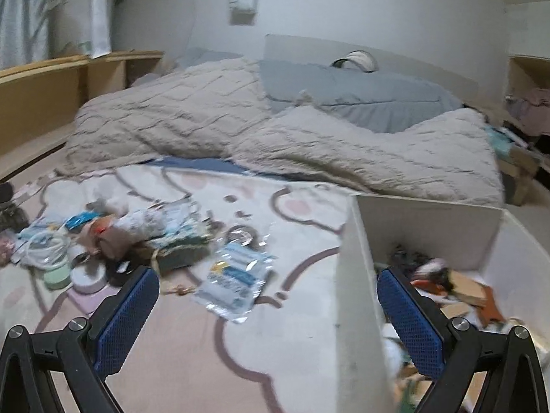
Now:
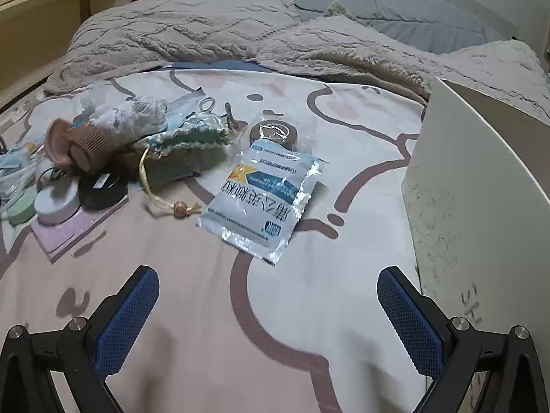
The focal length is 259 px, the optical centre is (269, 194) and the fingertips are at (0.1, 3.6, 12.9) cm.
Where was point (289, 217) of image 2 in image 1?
[249, 296]
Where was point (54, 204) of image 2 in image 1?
[89, 280]
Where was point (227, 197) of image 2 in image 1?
[210, 283]
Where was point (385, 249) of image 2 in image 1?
[315, 314]
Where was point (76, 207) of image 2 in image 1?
[104, 282]
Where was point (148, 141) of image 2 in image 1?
[157, 243]
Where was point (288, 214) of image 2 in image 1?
[248, 294]
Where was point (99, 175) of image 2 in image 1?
[120, 262]
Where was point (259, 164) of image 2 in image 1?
[230, 261]
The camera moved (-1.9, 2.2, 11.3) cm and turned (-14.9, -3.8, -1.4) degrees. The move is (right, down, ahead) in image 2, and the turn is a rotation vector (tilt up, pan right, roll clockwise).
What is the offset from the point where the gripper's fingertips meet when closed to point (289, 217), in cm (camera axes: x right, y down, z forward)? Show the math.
Match in image 1: (249, 296)
Lens distortion: small
With the camera's turn undone = (249, 296) rotated by (14.9, 3.8, 1.4) degrees = (265, 223)
Disparity in x = 265 - 289 = -24 px
Pixels from centre = 265 - 269 = -4 px
Depth = (focal length * move right - pixels from centre * move ahead) / disparity = (259 * (-1.9) - (-4) * 11.3) / (-24) = (-492.1 - (-45.2)) / (-24) = -446.9 / (-24) = 18.6 cm
Right of the camera = (x - centre x) * depth / focal length = (289 - 269) * 18.6 / 259 = 1.4 cm
Down from the camera = (y - centre y) * depth / focal length = (217 - 194) * 18.6 / 259 = 1.7 cm
Offset = (right, down, depth) - fingertips = (1.4, 1.7, 18.6) - (0.1, 3.6, 12.9) = (1.3, -1.9, 5.7) cm
Between the fingers? no
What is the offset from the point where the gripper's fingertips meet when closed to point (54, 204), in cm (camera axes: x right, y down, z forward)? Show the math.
Match in image 1: (89, 280)
Lens distortion: too large to triangulate
Estimated depth: about 17.0 cm
Right of the camera: about -19.0 cm
Down from the camera: about 0.9 cm
Offset = (right, down, depth) - fingertips = (-19.0, 0.9, 17.0) - (0.1, 3.6, 12.9) = (-19.1, -2.7, 4.1) cm
Between the fingers? no
